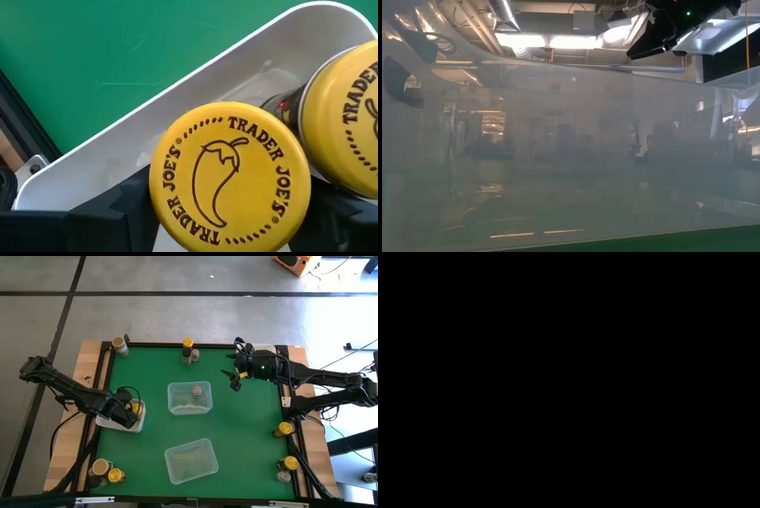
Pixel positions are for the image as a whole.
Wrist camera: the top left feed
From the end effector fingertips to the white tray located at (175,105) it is 4.4 centimetres.
